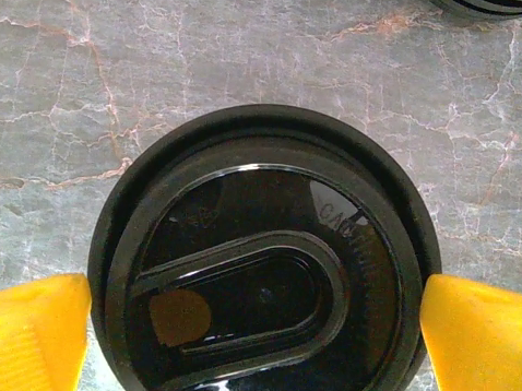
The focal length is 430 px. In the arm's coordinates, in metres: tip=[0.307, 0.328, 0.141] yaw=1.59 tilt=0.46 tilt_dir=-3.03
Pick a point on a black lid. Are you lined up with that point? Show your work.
Black lid: at (265, 252)
Spot straight below the gripper: (259, 289)
Offset right in the picture ≈ 0.001 m
Offset up in the picture ≈ 0.009 m
Picture right, in the arm's axes = (cos(yaw), sin(yaw)) = (cos(1.59), sin(1.59)) = (-0.019, 1.000)
Picture up, in the arm's axes = (-sin(yaw), cos(yaw)) = (-1.000, -0.019)
Move = offset right × picture right + offset up × picture up = 0.001 × (-0.019, 1.000) + 0.009 × (-1.000, -0.019) = (-0.009, 0.001) m
Goal = tip + move = (0.307, 0.328) + (-0.009, 0.001) = (0.298, 0.329) m
Distance to move = √((-0.009)² + 0.001²) = 0.009 m
Lined up (within 0.02 m)? 0.009 < 0.02, so yes
